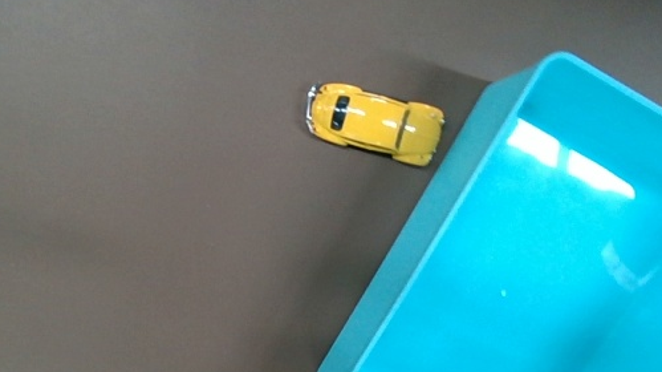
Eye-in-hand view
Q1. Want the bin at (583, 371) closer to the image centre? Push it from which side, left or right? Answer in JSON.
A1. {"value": "right"}

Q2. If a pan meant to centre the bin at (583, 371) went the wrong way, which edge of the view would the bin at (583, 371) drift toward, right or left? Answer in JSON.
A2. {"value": "right"}

